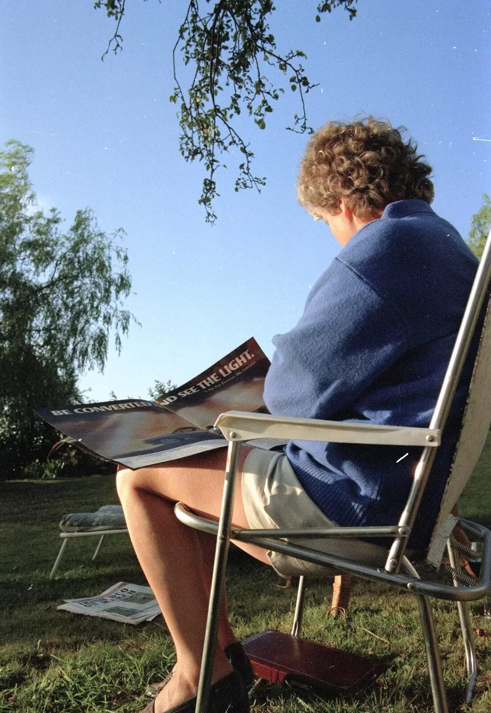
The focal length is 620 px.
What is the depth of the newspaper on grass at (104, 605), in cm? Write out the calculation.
Edge pixels: (67, 599), (156, 616)
Physical size ≈ 33.7 cm
Apparent size = √((156 − 67)² + (616 − 599)²) = 91 px
Distance from the camera = focal length × physical size / apparent size = 620 × 33.7 / 91 = 229.6 cm
